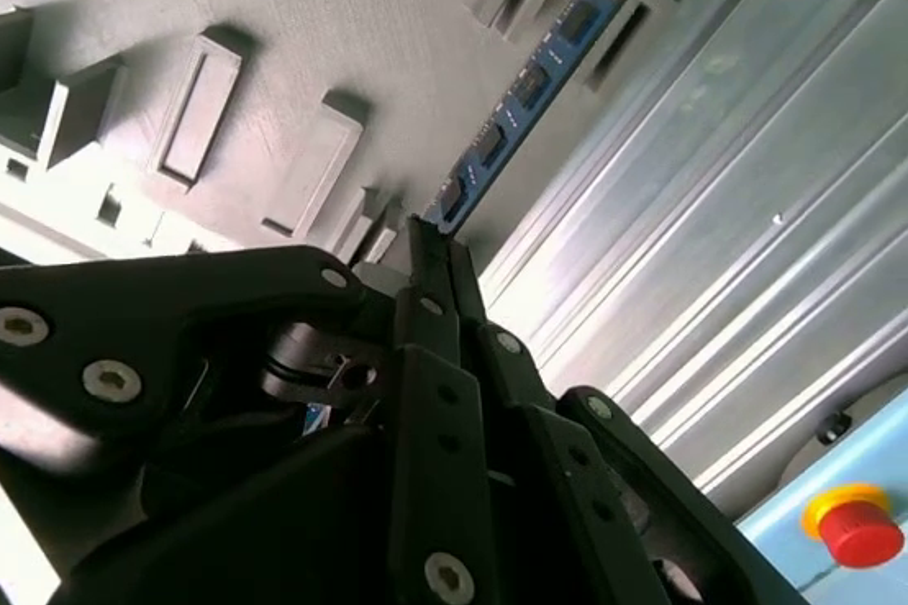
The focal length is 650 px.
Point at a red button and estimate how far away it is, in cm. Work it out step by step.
Position in the image: (861, 533)
Edges: (844, 503), (879, 565)
Size in the image = √((879 - 844)² + (565 - 503)²) = 71 px
True size ≈ 2.8 cm
Depth = focal length × true size / size in the image = 650 × 2.8 / 71 = 25.6 cm
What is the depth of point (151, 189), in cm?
26.1
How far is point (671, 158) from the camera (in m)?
0.249
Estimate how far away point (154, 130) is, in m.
0.248
